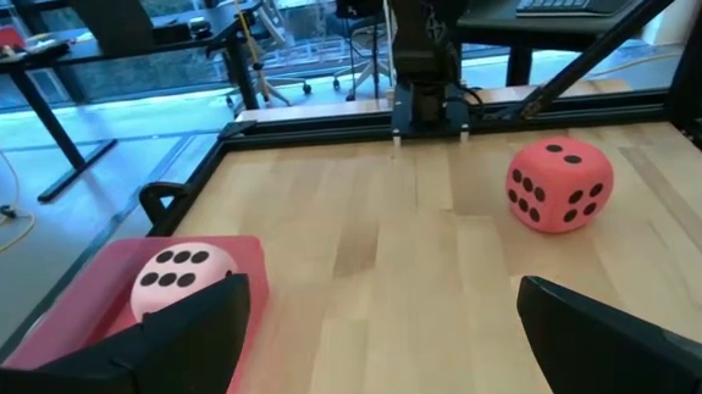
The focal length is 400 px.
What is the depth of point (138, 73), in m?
2.917
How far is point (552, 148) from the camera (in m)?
0.378
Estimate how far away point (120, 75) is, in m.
2.931
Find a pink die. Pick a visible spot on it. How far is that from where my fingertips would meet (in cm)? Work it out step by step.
Where the fingertips would meet: pixel (380, 292), depth ~ 11.0 cm
Pink die: pixel (558, 177), depth ~ 35.1 cm
Ahead = object depth - fingertip depth = 35.1 - 11.0 = 24.1 cm
Right of the fingertips ~ 18.2 cm
Down from the fingertips ~ -6.0 cm
Distance = sqrt(ahead**2 + right**2 + down**2) = sqrt(24.1**2 + 18.2**2 + (-6.0)**2) = 30.8 cm
